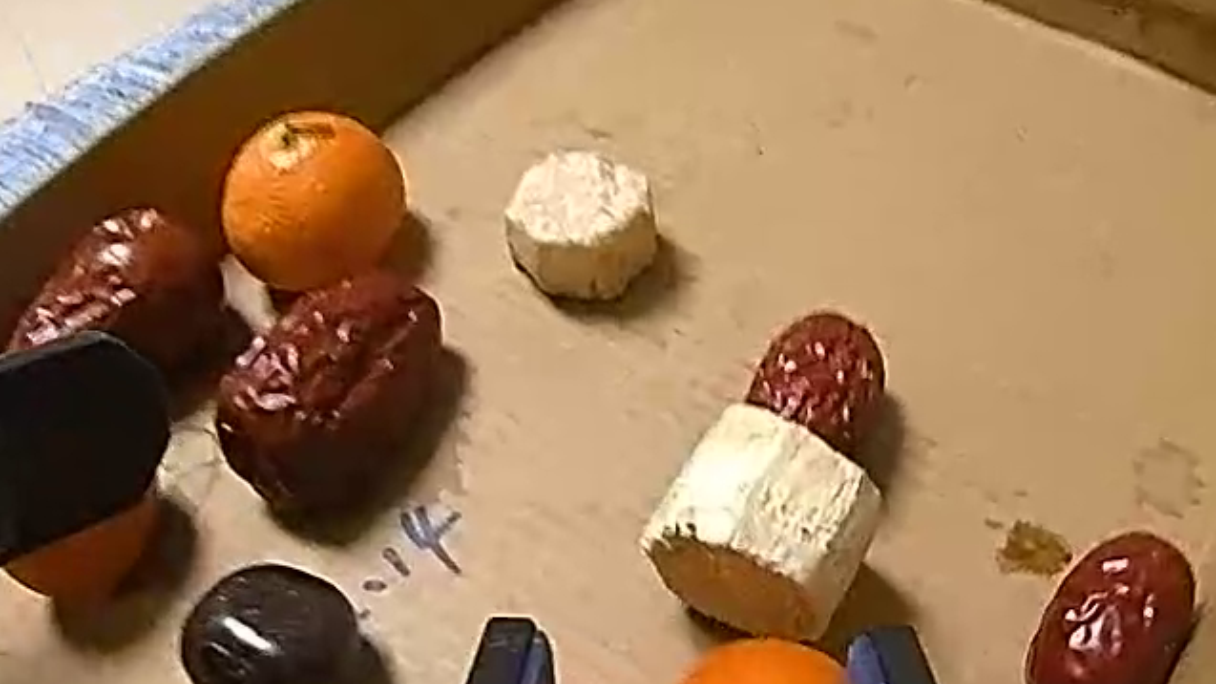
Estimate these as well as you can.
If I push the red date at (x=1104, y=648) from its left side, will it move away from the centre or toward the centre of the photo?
Away from the centre.
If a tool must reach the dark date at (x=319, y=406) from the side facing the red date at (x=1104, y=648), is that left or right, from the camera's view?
Right.
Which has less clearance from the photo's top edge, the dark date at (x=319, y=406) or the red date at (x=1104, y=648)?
The dark date.
